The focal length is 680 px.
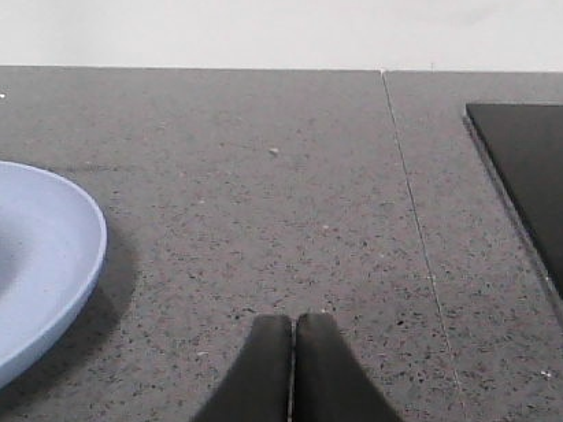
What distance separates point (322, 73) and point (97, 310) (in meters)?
0.382

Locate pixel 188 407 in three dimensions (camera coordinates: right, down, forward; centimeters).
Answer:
(-3.5, 7.5, 26.2)

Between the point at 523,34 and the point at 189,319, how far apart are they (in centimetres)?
45.7

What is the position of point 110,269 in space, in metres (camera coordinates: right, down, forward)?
(-0.085, 0.030, 0.348)

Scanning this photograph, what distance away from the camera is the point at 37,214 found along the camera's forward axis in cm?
36.7

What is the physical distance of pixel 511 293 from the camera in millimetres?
329

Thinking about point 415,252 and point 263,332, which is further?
point 415,252

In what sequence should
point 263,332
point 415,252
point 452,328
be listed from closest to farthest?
point 263,332, point 452,328, point 415,252

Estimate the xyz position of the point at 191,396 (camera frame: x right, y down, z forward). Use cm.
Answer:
(-3.4, 7.2, 26.7)

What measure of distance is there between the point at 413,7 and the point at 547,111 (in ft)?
0.539

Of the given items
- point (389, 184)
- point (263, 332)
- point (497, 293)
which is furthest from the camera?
point (389, 184)

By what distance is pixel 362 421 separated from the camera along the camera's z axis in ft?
0.273

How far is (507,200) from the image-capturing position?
0.417 meters

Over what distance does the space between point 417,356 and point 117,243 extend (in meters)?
0.173

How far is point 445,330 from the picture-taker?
303 mm

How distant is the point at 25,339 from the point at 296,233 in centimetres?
15.4

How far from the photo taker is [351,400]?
0.088 m

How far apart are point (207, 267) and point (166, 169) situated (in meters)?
0.128

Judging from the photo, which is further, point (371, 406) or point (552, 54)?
point (552, 54)

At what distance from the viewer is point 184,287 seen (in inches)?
13.14

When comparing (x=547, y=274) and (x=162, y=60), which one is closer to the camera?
(x=547, y=274)

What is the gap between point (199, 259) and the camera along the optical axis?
35.5cm

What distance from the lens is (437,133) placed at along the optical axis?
0.512 metres
